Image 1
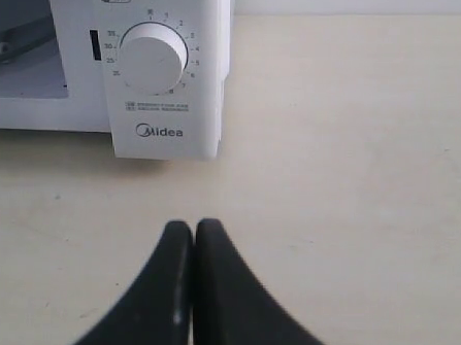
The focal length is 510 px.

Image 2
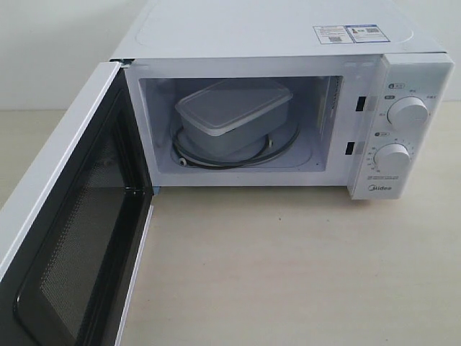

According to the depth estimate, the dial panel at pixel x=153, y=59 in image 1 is 12.8 inches from the camera.
